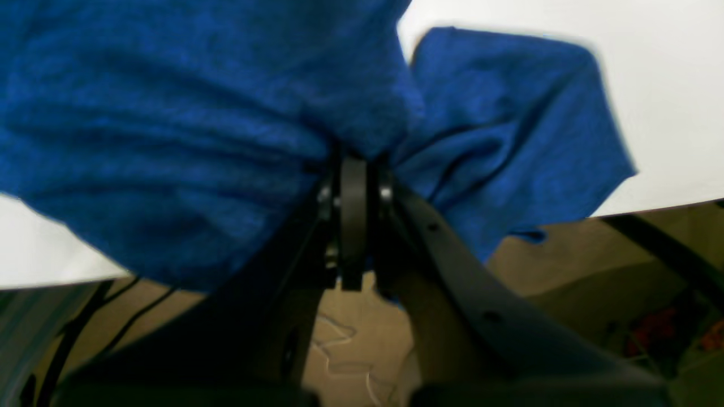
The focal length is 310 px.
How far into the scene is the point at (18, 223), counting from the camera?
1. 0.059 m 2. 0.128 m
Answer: 2.
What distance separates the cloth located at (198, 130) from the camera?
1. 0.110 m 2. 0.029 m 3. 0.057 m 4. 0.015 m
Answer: 1.
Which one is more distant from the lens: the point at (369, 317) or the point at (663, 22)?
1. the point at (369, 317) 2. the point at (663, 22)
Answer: 1.
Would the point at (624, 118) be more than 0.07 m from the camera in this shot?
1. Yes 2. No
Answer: 1.
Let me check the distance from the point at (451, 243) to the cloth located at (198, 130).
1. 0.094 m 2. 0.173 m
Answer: 1.
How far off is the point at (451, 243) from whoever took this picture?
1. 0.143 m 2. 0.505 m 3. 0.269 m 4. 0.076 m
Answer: 4.
